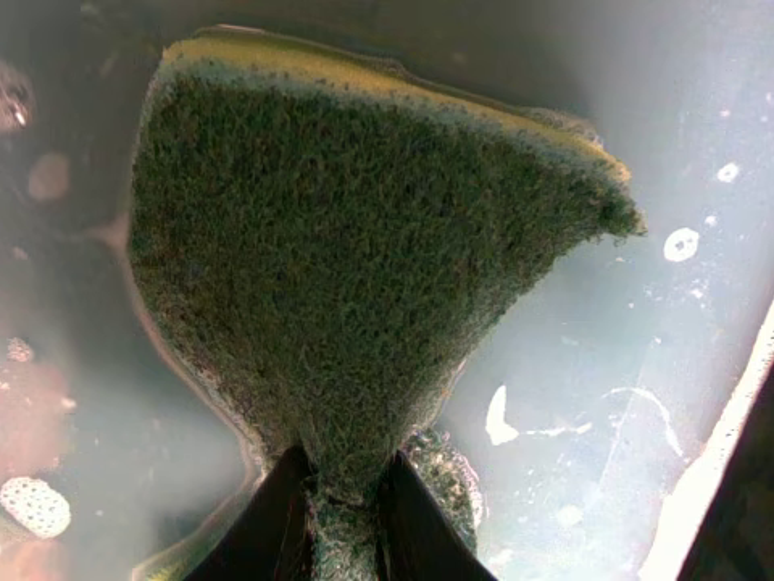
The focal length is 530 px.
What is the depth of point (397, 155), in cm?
7.1
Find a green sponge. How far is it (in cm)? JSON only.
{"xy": [365, 202], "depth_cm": 7.3}
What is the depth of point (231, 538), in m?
0.062
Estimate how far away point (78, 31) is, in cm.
7.2
